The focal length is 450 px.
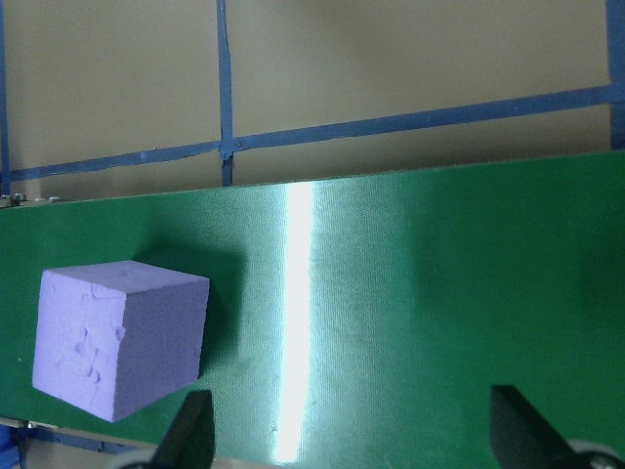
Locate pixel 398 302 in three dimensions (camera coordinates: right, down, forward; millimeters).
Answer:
(39, 33, 216)

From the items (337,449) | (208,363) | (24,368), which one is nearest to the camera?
(337,449)

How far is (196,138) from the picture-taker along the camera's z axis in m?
0.340

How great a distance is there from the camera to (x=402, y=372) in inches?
8.48

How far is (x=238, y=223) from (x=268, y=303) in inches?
1.83

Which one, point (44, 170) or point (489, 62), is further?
point (44, 170)

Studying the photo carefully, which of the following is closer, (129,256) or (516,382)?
(516,382)

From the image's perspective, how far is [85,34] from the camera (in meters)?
0.380

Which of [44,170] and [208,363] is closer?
[208,363]

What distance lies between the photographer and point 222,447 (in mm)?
253

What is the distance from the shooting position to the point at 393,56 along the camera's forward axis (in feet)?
0.923

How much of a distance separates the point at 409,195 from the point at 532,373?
0.094 m

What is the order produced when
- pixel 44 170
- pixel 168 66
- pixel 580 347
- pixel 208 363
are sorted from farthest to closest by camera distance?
1. pixel 44 170
2. pixel 168 66
3. pixel 208 363
4. pixel 580 347

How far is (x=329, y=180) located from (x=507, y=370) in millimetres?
120

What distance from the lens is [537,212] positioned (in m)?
0.191

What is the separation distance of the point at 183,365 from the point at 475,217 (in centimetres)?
16.9

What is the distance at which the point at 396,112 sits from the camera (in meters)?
0.282

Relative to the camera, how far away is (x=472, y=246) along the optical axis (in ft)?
0.663

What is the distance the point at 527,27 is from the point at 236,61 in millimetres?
190

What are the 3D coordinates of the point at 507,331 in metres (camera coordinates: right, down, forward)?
(0.084, 0.043, 0.198)

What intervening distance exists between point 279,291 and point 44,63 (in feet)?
1.081

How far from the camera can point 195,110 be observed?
0.340 meters

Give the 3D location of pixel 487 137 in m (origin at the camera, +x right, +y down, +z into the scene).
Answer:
(0.099, -0.056, 0.262)
